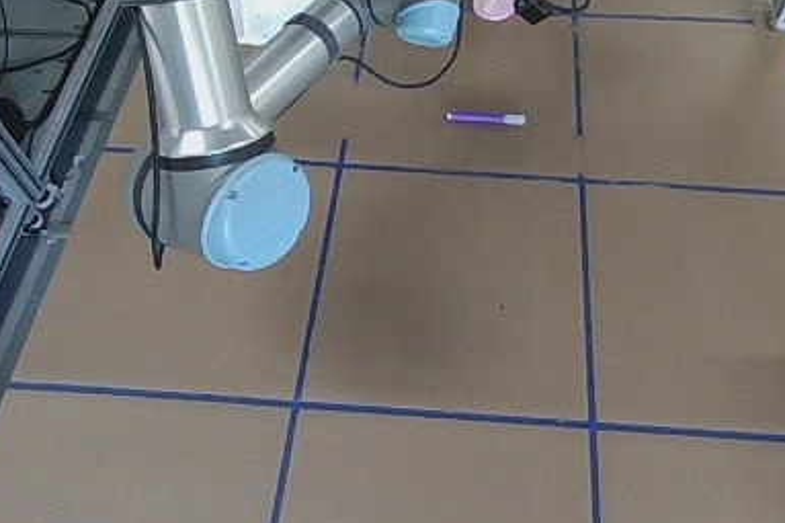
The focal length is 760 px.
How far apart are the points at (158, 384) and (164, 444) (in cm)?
8.6
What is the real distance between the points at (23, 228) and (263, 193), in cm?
170.9
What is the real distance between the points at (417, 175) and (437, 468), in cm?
47.3
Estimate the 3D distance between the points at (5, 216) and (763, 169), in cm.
190.6
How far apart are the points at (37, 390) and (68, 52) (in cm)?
166.1
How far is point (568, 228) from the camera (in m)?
1.189
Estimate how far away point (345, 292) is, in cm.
112.5
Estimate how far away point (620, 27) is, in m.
1.455
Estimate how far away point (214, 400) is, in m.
1.030
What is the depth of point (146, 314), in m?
1.103
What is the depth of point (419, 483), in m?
0.969
